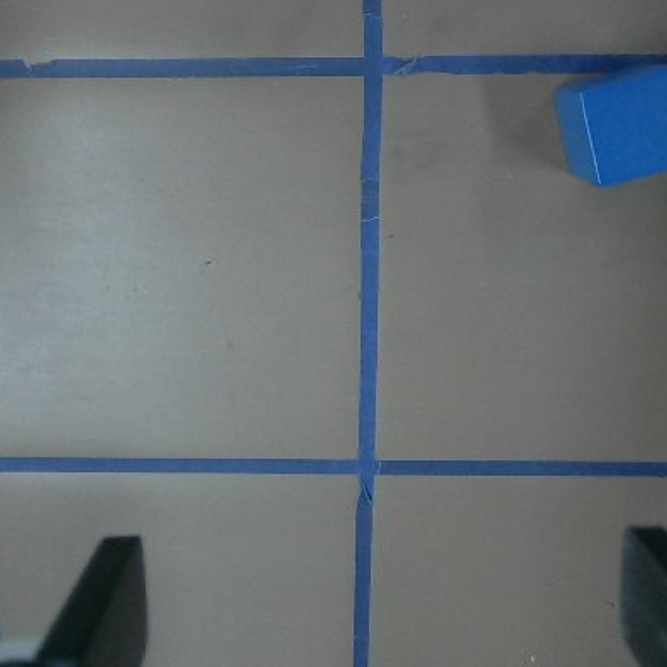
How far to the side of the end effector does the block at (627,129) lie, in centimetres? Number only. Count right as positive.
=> 13.5
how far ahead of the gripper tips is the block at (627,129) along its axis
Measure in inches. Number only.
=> 9.2
